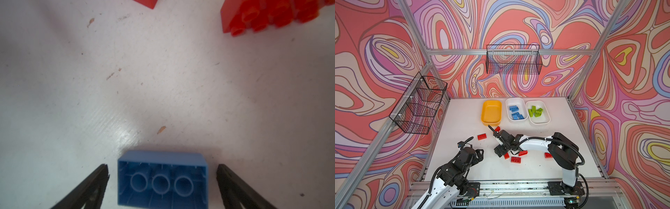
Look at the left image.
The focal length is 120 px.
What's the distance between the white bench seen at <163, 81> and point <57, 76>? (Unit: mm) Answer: Between the white bench seen at <163, 81> and point <57, 76>, the distance is 110 millimetres.
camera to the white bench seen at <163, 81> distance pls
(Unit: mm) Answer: The distance from the camera to the white bench seen at <163, 81> is 106 millimetres.
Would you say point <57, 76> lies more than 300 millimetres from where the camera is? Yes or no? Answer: No
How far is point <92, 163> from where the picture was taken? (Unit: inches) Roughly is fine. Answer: Seen from the camera, point <92, 163> lies at a depth of 5 inches.
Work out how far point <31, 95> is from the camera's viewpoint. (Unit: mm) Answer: Point <31, 95> appears at a camera distance of 125 millimetres.
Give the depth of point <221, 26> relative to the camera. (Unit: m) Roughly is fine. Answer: The camera sees point <221, 26> at a depth of 0.10 metres.
